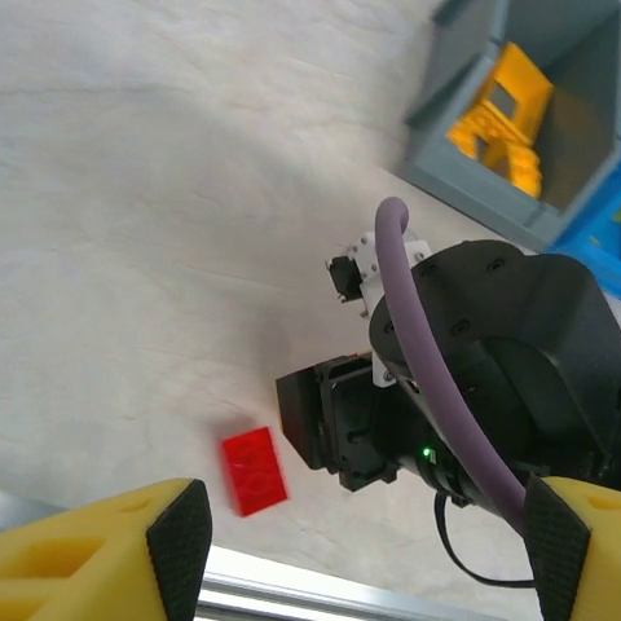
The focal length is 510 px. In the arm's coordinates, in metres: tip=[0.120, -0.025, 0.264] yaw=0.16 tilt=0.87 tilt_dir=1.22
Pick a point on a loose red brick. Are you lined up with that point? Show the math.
Loose red brick: at (255, 470)
Spot straight below the gripper: (153, 471)
Offset right in the picture ≈ 0.055 m
Offset up in the picture ≈ 0.000 m
Picture right, in the arm's axes = (cos(yaw), sin(yaw)) = (cos(0.16), sin(0.16)) = (0.987, 0.159)
Picture up, in the arm's axes = (-sin(yaw), cos(yaw)) = (-0.159, 0.987)
Move = offset right * picture right + offset up * picture up = 0.055 * (0.987, 0.159) + 0.000 * (-0.159, 0.987) = (0.054, 0.009) m
New position = tip + move = (0.120, -0.025) + (0.054, 0.009) = (0.174, -0.016) m
Distance to move = sqrt(0.054^2 + 0.009^2) = 0.055 m
Lined up (within 0.02 m)? 0.055 >= 0.02, so no
